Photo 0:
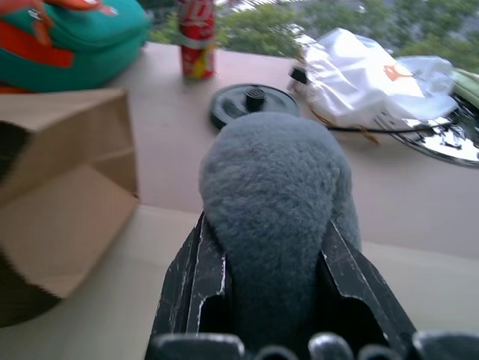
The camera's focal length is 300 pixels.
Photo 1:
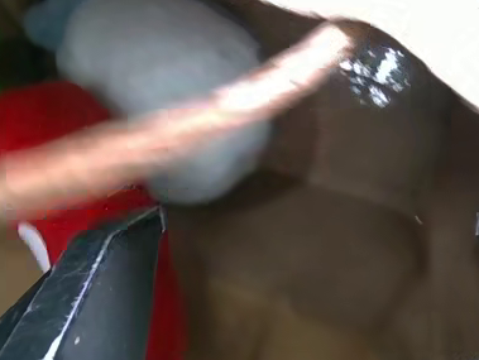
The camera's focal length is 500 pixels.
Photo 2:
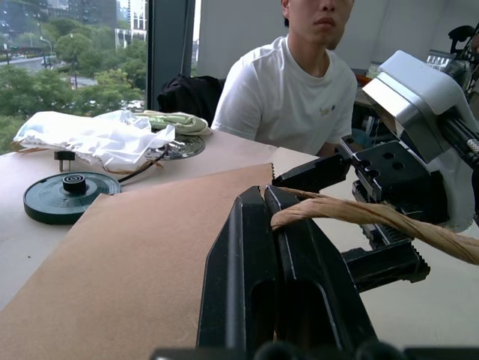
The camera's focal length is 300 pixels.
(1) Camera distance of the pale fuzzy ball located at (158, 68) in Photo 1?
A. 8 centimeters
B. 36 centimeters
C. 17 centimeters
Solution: C.
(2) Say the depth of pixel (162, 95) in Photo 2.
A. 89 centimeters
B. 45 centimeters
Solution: A.
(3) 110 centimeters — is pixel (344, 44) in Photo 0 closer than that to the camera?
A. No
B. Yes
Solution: B.
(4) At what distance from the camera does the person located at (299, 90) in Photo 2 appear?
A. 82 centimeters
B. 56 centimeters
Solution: A.
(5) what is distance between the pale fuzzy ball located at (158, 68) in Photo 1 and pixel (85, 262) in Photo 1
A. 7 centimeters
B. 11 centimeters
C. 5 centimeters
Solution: B.
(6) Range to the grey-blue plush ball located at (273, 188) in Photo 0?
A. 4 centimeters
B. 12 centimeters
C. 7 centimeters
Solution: C.
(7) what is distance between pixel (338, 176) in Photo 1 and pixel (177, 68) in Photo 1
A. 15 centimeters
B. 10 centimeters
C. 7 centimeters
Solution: B.
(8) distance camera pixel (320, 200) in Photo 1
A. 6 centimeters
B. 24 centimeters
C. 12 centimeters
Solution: B.
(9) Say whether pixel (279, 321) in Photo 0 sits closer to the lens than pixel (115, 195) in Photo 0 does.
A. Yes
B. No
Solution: A.
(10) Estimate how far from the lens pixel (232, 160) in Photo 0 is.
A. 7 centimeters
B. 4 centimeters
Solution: A.
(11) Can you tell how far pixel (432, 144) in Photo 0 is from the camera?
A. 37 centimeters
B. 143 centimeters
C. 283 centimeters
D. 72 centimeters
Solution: A.
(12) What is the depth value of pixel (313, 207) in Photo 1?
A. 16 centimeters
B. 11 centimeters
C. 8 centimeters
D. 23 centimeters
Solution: D.
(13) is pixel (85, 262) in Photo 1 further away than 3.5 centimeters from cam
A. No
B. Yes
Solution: B.
